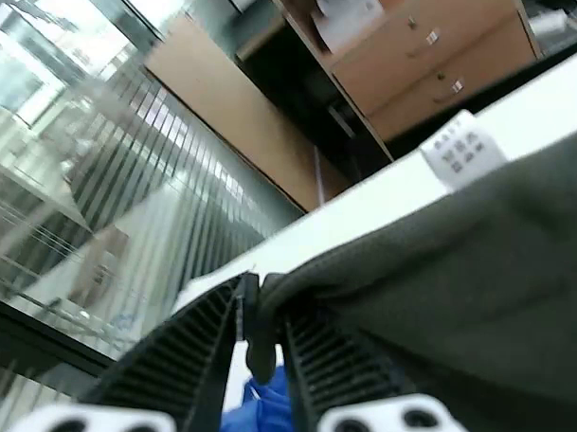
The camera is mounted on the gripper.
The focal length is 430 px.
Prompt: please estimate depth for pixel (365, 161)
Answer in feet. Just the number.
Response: 6.7

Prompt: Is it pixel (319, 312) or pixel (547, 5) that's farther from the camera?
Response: pixel (547, 5)

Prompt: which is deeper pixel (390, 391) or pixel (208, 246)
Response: pixel (208, 246)

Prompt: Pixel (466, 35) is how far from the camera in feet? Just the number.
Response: 4.9

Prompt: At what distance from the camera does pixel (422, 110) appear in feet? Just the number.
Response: 5.5

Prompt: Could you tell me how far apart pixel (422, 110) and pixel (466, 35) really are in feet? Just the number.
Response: 1.0

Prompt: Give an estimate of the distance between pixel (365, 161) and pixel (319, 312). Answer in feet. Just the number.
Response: 6.5

